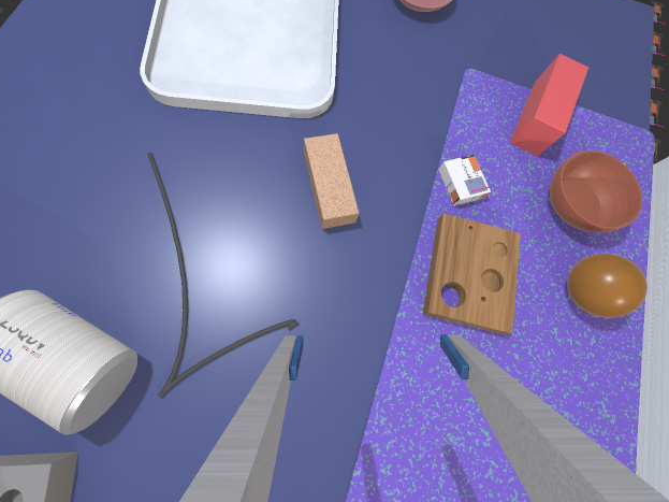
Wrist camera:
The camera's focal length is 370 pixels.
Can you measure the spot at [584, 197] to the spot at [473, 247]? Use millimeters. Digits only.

171

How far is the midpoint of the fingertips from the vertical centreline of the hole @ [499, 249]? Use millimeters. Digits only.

214

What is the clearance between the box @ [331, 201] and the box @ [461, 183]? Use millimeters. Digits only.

116

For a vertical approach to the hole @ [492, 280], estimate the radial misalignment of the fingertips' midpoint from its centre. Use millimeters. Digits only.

187

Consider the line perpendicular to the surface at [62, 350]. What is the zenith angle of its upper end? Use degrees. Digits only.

29

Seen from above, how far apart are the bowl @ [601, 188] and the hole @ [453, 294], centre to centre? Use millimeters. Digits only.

206

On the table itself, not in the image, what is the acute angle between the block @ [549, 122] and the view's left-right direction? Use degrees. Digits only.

63

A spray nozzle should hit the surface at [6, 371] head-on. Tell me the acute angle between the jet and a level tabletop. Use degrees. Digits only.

70

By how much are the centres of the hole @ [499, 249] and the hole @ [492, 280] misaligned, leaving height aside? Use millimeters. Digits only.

37

